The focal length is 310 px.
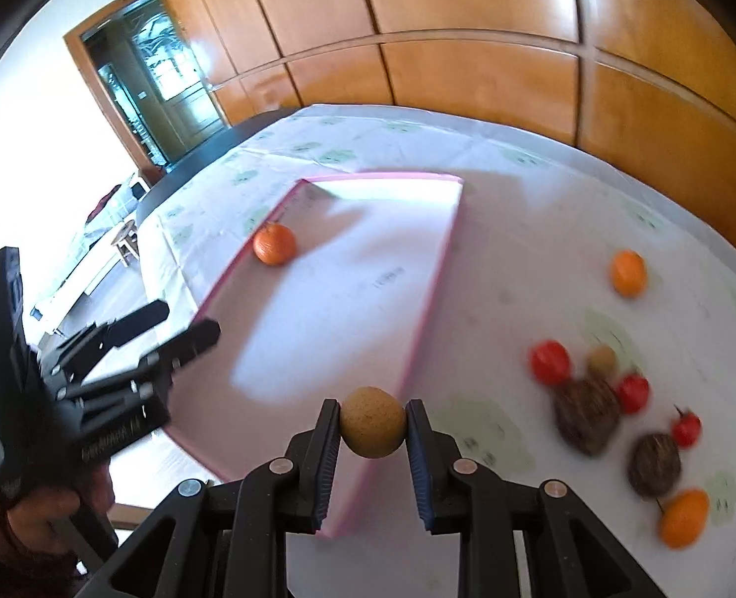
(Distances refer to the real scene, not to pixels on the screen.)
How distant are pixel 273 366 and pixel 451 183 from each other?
0.736 feet

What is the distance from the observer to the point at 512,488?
0.065 metres

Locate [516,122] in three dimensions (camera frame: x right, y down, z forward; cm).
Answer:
(23.7, -29.3, 39.2)

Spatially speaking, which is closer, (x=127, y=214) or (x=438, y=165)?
(x=438, y=165)

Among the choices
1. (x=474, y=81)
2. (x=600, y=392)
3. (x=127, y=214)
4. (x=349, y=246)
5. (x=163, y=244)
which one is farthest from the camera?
(x=127, y=214)

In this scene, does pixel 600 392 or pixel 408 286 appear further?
pixel 408 286

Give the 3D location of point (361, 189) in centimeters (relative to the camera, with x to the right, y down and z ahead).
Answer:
(-0.7, -12.0, 31.8)

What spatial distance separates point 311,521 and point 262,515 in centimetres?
1.2

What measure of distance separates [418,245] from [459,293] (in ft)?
0.196

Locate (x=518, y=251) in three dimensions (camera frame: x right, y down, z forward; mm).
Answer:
(129, -43, 238)

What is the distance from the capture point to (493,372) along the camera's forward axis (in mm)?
184

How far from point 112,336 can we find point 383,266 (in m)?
0.222

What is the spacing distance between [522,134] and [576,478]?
441mm

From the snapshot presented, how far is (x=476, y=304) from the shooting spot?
0.713ft

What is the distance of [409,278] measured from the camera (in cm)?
24.0

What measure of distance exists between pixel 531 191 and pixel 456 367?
0.723ft

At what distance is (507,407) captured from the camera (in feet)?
0.552

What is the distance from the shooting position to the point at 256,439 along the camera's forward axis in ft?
0.616

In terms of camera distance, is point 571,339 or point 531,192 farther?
point 531,192

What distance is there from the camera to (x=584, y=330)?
7.23 inches

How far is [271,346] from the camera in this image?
0.233 meters

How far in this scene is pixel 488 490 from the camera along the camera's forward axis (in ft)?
0.205

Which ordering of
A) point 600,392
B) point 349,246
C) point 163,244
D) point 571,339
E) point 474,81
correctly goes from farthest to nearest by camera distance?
point 163,244, point 474,81, point 349,246, point 571,339, point 600,392
